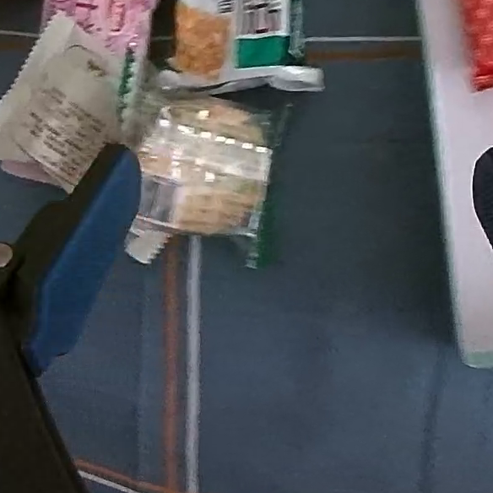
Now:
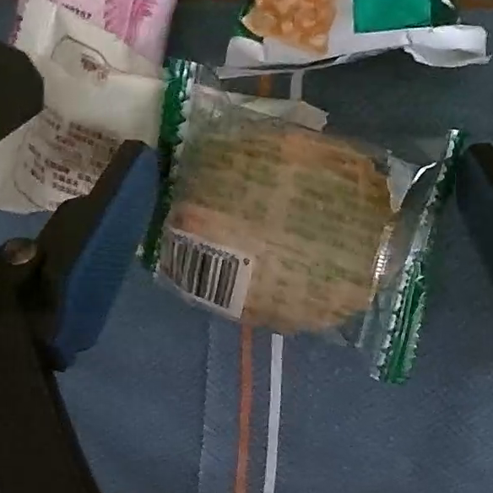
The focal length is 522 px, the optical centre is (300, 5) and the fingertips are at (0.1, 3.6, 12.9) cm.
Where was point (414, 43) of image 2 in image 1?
[271, 75]
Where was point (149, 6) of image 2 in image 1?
[133, 46]
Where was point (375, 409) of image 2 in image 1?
[262, 339]
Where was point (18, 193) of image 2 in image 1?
[13, 144]
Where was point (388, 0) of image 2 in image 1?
[257, 49]
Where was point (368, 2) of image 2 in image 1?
[245, 50]
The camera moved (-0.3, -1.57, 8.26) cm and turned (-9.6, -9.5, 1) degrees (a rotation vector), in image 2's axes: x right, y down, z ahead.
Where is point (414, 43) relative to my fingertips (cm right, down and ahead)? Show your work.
In image 1: (271, 75)
Lens distortion: small
Without the rotation = (271, 75) rotated by (9.6, 9.5, -1) degrees = (358, -13)
Parallax in x = 358 - 414 = -56 px
Pixels from centre = 358 - 300 = 58 px
Depth = (focal length * move right - pixels from centre * move ahead) / parallax = (522 * (-0.3) - 58 * 8.26) / (-56) = (-156.6 - 479.08) / (-56) = -635.68 / (-56) = 11.4 cm
Right of the camera = (x - centre x) * depth / focal length = (414 - 300) * 11.4 / 522 = 2.5 cm
Down from the camera = (y - centre y) * depth / focal length = (43 - 5) * 11.4 / 522 = 0.8 cm
Offset = (right, down, depth) - fingertips = (2.5, 0.8, 11.4) - (0.1, 3.6, 12.9) = (2.4, -2.8, -1.5) cm
Would closing now pinch that exact spot? no
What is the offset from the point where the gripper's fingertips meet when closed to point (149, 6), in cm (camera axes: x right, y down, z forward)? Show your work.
In image 1: (133, 46)
Lens distortion: too large to triangulate
Depth ≈ 14.2 cm
Right of the camera = (x - centre x) * depth / focal length = (149 - 300) * 14.2 / 522 = -4.1 cm
Down from the camera = (y - centre y) * depth / focal length = (6 - 5) * 14.2 / 522 = 0.0 cm
Offset = (right, down, depth) - fingertips = (-4.1, 0.0, 14.2) - (0.1, 3.6, 12.9) = (-4.2, -3.6, 1.3) cm
Would closing now pinch that exact spot? no
